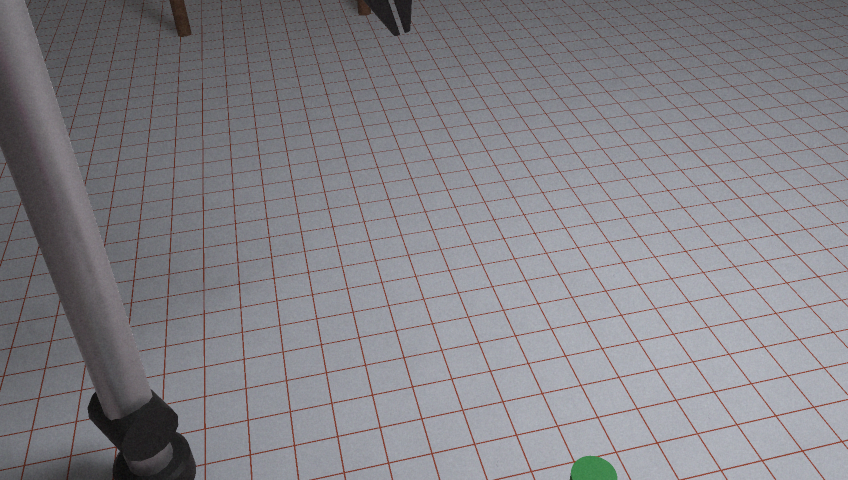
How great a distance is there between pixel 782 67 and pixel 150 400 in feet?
4.022

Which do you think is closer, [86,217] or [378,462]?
[86,217]

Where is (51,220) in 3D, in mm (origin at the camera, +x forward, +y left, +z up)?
(501, 251, 13)

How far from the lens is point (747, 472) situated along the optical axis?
698 mm

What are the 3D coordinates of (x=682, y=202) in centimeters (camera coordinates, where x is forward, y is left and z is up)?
(103.6, -36.0, 5.2)

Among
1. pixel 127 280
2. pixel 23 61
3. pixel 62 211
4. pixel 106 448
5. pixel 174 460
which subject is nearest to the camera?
pixel 23 61

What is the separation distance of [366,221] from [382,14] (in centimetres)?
40.1

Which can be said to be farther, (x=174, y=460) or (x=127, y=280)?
(x=127, y=280)

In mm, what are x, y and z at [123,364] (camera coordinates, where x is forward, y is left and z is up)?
(593, 239, -99)

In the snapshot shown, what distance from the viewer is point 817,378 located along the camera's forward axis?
0.784 meters

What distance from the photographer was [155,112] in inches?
50.55

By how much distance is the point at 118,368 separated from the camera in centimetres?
59.1

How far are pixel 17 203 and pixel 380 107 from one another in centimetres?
57.8

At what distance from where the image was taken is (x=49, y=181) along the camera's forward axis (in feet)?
1.592

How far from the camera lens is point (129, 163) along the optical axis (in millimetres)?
1156

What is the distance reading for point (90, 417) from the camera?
0.648m

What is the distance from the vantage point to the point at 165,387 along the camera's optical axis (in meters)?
0.799

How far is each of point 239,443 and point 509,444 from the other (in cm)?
26.7

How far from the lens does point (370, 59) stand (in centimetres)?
142.7

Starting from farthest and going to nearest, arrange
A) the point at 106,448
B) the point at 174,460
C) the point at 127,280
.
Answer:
the point at 127,280 > the point at 106,448 > the point at 174,460

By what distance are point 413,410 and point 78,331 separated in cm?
33.9

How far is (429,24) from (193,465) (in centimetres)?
110.2
